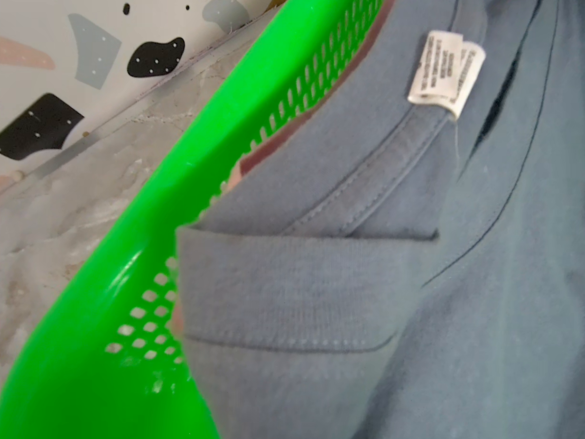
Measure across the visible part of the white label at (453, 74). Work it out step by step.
Real size ≈ 2.0 cm
Opposite edges: (419, 62), (474, 82)
Apparent size = √((474 − 419)² + (82 − 62)²) = 59 px
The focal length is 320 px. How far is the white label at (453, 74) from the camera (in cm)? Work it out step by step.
Distance = focal length × real size ÷ apparent size = 320 × 2.0 ÷ 59 = 10.8 cm
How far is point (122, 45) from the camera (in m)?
0.223
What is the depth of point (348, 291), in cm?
7.7
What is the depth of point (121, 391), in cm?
12.8
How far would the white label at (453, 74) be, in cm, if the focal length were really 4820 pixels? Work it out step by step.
Distance = focal length × real size ÷ apparent size = 4820 × 2.0 ÷ 59 = 163.4 cm
